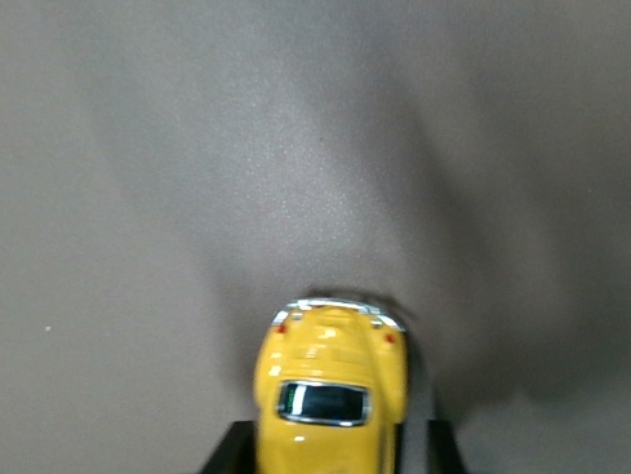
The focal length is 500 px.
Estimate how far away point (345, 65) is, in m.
0.145
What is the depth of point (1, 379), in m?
0.179
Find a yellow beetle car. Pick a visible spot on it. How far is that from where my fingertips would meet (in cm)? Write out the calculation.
Where the fingertips would meet: pixel (341, 445), depth ≈ 16.4 cm
Yellow beetle car: pixel (330, 376), depth ≈ 13.3 cm
Ahead = object depth - fingertip depth = 13.3 - 16.4 = -3.1 cm
Right of the fingertips ≈ -0.1 cm
Down from the fingertips ≈ -3.0 cm
Total distance = sqrt(ahead^2 + right^2 + down^2) = sqrt((-3.1)^2 + (-0.1)^2 + (-3.0)^2) = 4.3 cm
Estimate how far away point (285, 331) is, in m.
0.143
